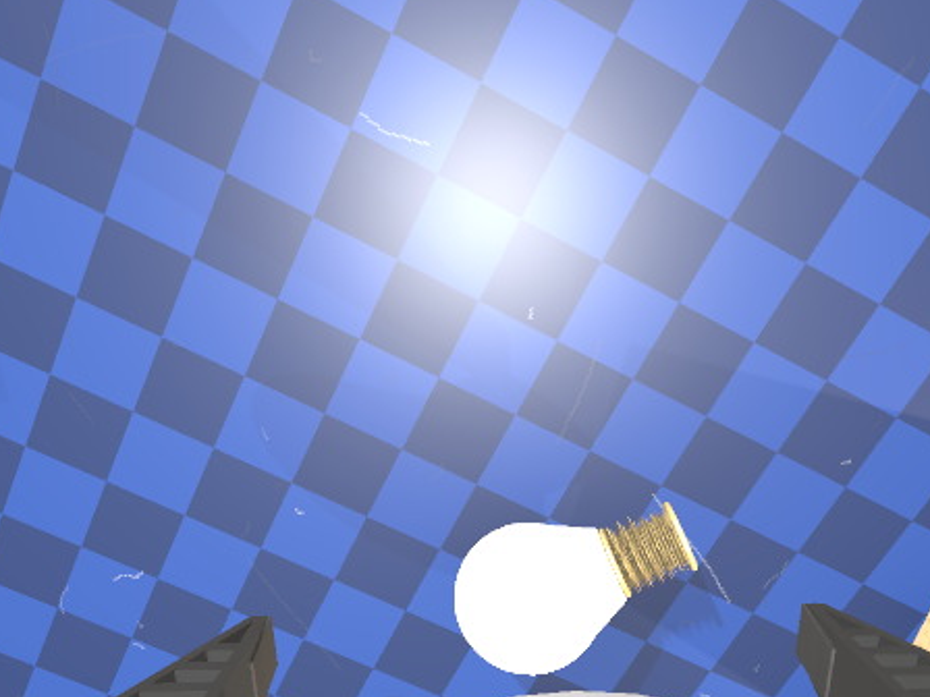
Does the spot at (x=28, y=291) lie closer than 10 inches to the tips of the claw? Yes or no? Yes.
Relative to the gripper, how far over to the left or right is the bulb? To be in line with the bulb, the fingertips should slide 0.2 inches right.
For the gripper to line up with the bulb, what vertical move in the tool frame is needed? In the tool frame, the up-or-down offset from the tool line to the bulb is 0.3 inches up.
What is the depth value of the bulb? Measured from the camera, the bulb is 6.9 inches away.
